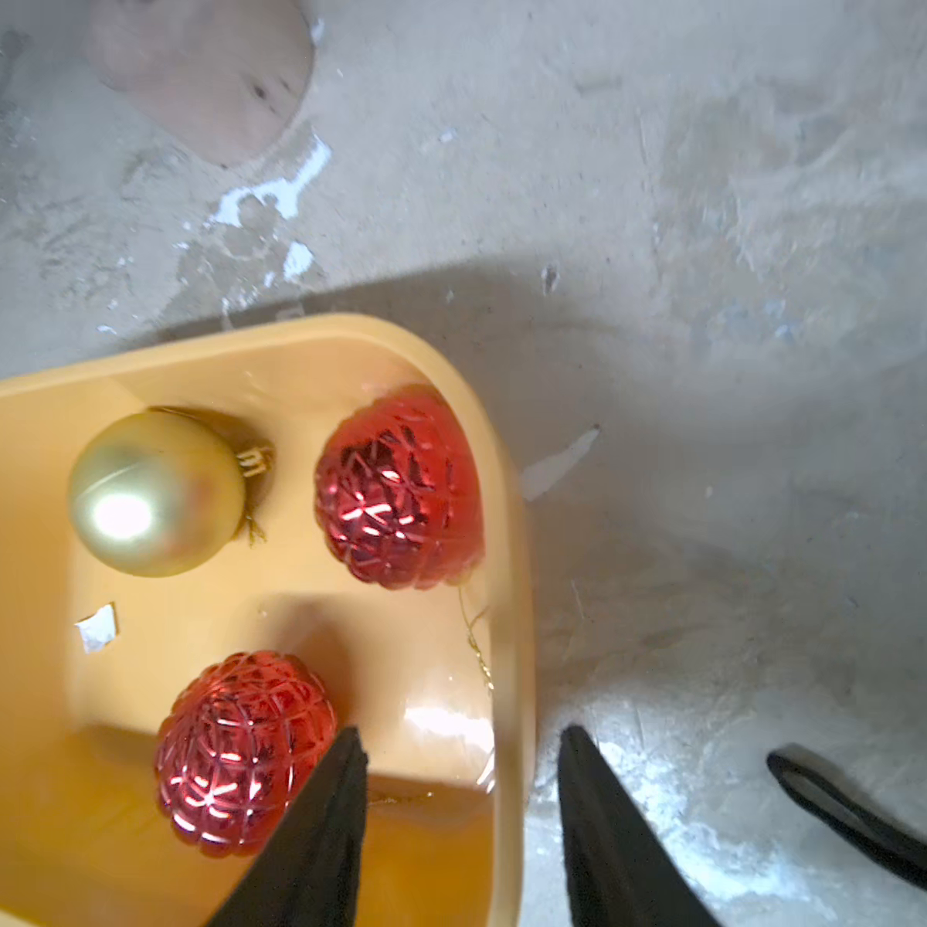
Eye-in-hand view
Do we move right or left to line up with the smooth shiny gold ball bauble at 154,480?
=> left
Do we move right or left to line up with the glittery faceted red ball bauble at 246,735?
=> left
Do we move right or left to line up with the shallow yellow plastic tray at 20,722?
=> left
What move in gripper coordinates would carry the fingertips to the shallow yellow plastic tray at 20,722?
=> 18.7 cm left / 10.3 cm down / 8.7 cm forward
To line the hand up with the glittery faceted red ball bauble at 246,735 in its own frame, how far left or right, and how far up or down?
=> 6.9 cm left / 6.1 cm down
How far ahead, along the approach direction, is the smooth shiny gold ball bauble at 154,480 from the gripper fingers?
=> 9.5 cm
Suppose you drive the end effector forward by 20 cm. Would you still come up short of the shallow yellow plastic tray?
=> no
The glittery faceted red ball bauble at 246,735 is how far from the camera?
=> 16.8 cm
